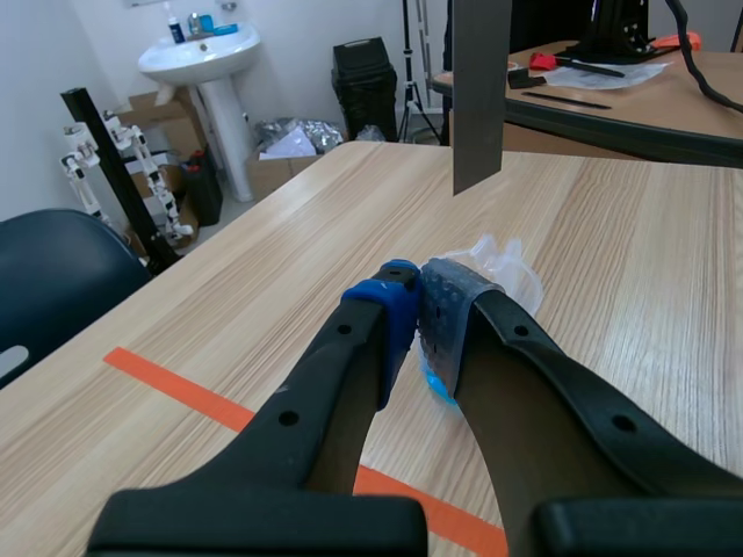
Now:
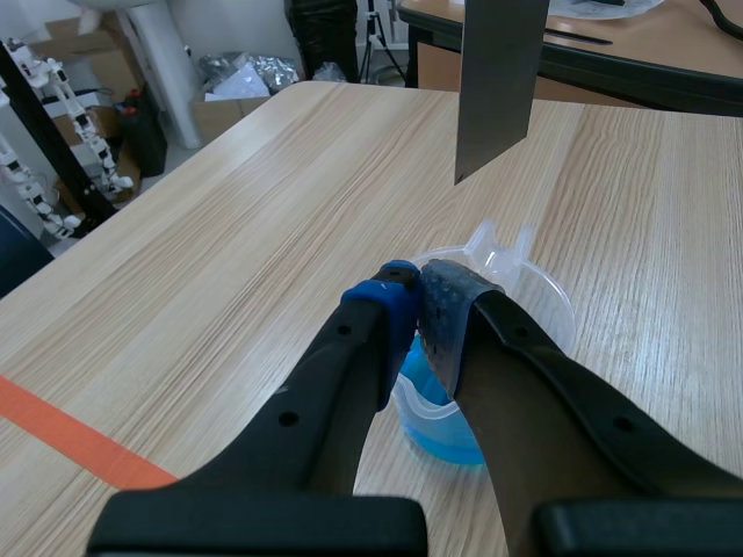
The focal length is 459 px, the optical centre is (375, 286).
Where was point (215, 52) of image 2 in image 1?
[269, 118]
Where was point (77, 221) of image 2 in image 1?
[144, 262]
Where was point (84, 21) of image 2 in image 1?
[160, 94]
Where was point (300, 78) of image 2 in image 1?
[344, 139]
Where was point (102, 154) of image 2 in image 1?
[168, 206]
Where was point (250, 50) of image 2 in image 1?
[300, 116]
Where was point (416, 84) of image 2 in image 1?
[448, 142]
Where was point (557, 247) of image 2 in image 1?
[552, 264]
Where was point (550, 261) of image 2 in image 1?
[546, 274]
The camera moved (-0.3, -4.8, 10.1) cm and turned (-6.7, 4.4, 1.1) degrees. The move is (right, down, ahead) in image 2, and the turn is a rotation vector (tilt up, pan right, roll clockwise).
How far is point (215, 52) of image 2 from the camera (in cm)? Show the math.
Match in image 1: (269, 118)
Lens distortion: small
With the camera's turn undone = (269, 118) rotated by (6.7, -4.4, -1.1) degrees = (220, 52)
Disparity in x = 220 − 215 = 5 px, too small to triangulate
Depth ≈ 219.2 cm
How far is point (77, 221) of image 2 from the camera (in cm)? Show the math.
Match in image 1: (144, 262)
Lens distortion: small
With the camera's turn undone = (144, 262) rotated by (6.7, -4.4, -1.1) degrees = (94, 210)
Disparity in x = 94 − 77 = 17 px
Pixels from centre = 94 − 375 = -281 px
Depth = (focal length × move right − pixels from centre × move ahead) ÷ disparity = (459 × (-0.3) − (-281) × 10.1) ÷ 17 = (-137.7 − (-2838.1)) ÷ 17 = 2700.4 ÷ 17 = 158.8 cm
